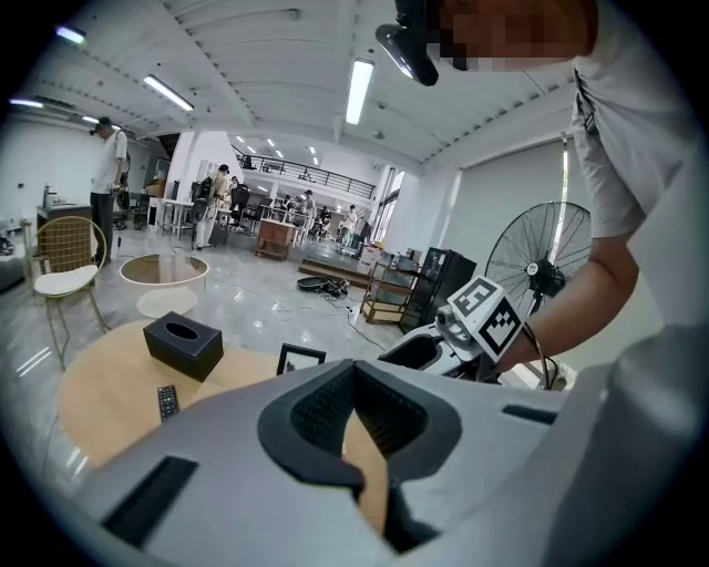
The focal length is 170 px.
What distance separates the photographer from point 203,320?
3.498ft

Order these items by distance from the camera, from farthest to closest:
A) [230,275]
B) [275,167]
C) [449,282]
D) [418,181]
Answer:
[275,167]
[418,181]
[230,275]
[449,282]

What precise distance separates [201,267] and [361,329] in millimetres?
1591

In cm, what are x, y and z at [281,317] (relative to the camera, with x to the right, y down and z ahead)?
(-65.6, 37.9, 153.3)

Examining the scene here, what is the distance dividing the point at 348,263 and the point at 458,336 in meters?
3.73

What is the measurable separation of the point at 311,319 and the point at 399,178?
14.612ft

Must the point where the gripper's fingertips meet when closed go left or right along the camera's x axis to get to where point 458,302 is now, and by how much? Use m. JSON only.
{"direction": "right", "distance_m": 0.141}

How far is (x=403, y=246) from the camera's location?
3.46 metres

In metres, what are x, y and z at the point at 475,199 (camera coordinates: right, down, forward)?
(1.770, -1.103, 1.900)

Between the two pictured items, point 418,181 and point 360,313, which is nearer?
point 360,313

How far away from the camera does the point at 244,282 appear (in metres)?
1.93

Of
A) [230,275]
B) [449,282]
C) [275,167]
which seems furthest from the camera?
[275,167]

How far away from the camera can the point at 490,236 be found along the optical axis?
63.66 inches

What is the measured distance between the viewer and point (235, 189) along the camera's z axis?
328.3 centimetres

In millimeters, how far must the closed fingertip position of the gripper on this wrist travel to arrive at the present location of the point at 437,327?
170

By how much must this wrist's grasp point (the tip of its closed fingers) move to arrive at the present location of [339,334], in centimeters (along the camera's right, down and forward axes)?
(-10.7, 49.6, 145.4)

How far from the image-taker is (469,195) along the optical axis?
79.93 inches

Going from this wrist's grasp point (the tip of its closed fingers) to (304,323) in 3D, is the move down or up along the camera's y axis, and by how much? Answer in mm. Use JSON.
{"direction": "down", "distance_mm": 391}

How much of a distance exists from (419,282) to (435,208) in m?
1.51

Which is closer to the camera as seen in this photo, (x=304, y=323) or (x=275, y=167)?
(x=304, y=323)

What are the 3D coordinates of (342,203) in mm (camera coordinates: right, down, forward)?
(-200, -2172, 4599)

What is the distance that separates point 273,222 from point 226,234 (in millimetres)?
1247

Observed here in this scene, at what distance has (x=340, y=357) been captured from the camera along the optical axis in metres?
1.27

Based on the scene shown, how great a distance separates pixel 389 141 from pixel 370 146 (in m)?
0.41

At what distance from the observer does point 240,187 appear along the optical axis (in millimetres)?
3330

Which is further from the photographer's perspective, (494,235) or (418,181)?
(418,181)

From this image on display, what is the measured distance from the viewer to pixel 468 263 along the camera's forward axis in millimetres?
1496
